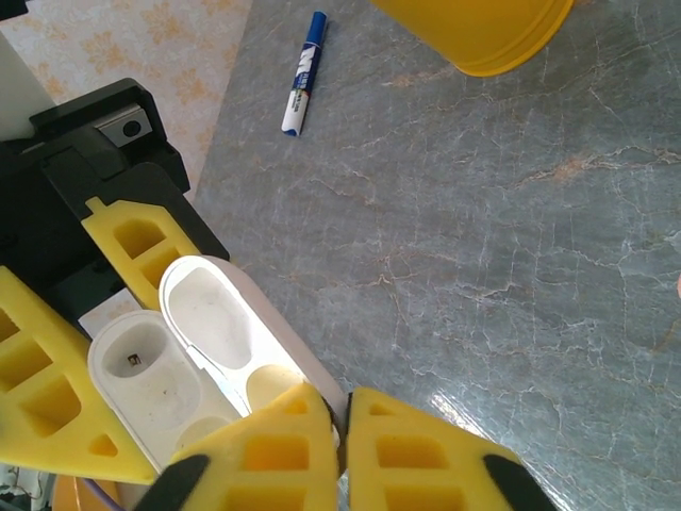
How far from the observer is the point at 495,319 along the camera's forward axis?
251mm

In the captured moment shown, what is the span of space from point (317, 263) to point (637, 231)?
0.256 m

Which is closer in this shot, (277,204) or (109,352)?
(109,352)

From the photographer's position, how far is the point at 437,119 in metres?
0.306

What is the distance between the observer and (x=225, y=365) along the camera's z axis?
100 mm

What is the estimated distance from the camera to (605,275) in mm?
209

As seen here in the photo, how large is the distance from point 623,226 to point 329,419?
0.649 feet

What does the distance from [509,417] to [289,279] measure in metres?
0.251

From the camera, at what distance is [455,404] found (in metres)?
0.263

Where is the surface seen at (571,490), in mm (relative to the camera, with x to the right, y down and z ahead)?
(114, 120, 207)

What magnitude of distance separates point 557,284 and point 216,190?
0.494 m

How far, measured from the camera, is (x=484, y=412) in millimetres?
247

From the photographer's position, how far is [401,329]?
30.5 centimetres

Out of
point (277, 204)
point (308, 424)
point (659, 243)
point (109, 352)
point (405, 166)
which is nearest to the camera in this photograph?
point (308, 424)

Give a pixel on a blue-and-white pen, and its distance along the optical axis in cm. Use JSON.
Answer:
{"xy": [303, 73], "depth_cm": 43.1}

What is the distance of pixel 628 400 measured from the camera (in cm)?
19.4

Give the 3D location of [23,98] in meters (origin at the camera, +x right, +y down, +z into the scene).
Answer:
(-0.092, -0.044, 0.118)

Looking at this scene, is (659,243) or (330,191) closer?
(659,243)
